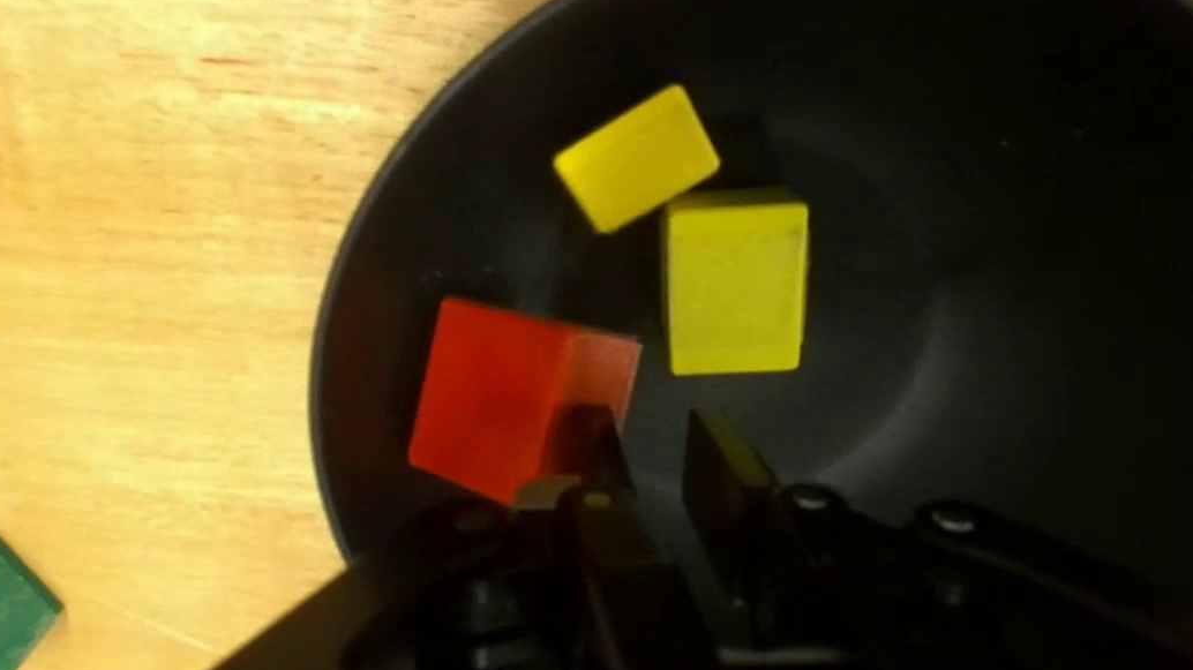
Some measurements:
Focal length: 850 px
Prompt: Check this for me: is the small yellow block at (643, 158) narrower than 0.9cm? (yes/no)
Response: No.

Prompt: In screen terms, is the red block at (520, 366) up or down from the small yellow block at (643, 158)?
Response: Down.

